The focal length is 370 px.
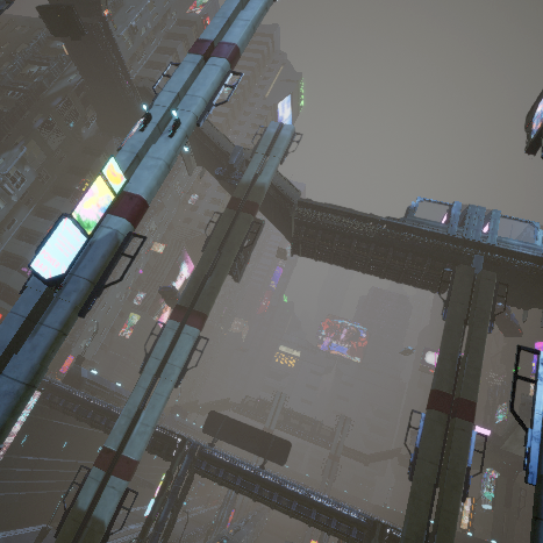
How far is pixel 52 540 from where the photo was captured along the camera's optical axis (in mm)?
29921

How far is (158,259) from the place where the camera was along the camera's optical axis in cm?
6663

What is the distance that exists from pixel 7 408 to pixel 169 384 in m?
11.2

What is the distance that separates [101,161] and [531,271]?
41821mm

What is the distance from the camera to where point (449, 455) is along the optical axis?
17887 millimetres

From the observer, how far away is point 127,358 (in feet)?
196

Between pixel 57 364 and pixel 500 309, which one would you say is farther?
pixel 57 364

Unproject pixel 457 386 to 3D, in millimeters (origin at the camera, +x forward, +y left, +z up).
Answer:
(20075, -9972, -6290)

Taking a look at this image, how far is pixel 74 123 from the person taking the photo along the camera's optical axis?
39.2m

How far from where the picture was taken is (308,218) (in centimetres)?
2800

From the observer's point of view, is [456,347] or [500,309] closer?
[456,347]

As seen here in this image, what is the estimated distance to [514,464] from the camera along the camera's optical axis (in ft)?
135

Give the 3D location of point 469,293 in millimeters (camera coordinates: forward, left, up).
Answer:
(22110, -11396, -1398)

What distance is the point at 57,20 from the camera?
1086 inches

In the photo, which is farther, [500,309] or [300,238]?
[500,309]

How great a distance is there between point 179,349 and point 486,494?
2469 inches

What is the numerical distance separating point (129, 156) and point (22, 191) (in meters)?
27.5

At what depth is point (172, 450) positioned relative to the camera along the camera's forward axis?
25.6 meters

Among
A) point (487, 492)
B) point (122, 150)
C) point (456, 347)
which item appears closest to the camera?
point (122, 150)

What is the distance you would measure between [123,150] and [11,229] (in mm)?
29567

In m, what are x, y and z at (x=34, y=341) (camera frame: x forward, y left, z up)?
(10.91, 7.28, -2.16)

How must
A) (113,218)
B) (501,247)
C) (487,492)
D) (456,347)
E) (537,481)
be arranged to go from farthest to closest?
(487,492) > (501,247) > (456,347) > (113,218) > (537,481)

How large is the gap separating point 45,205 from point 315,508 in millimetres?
37604
